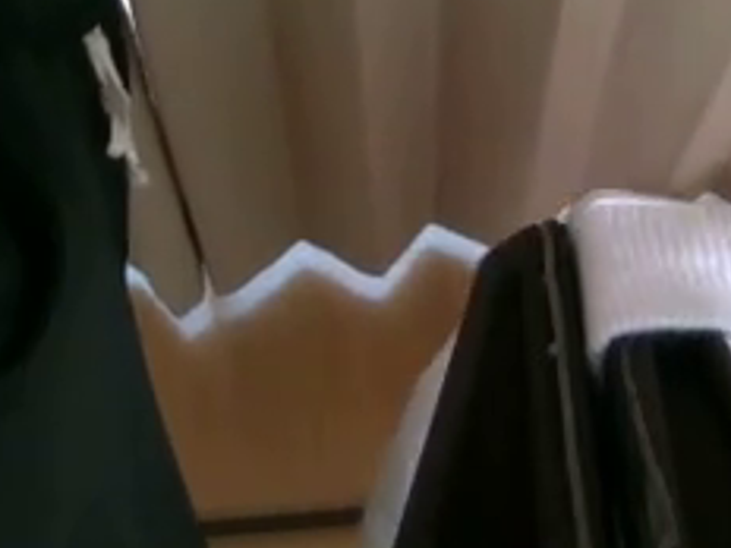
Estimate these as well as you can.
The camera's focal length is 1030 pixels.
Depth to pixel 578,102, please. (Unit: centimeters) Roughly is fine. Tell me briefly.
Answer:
Around 118 cm.
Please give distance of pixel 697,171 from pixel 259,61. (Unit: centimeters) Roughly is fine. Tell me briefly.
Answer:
Looks like 60 cm.
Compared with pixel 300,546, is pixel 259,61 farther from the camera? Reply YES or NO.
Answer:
NO
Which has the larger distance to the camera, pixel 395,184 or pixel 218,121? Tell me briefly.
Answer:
Probably pixel 395,184.
